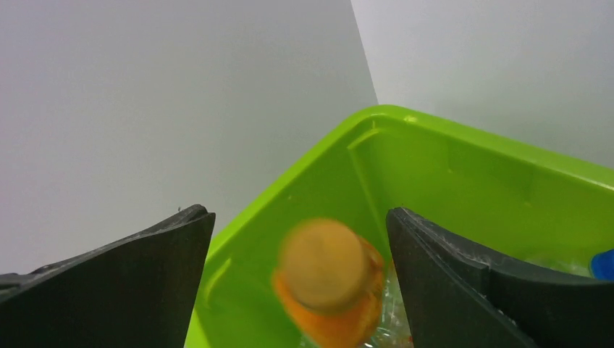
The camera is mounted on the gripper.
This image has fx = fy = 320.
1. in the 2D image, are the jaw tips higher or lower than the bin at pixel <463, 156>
In the 2D image, the jaw tips appear lower than the bin at pixel <463, 156>.
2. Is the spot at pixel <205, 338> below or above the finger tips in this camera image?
The spot at pixel <205, 338> appears below the finger tips in the camera image.
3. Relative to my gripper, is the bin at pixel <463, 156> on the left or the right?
right
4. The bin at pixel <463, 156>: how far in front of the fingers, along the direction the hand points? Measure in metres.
0.117 m or so.
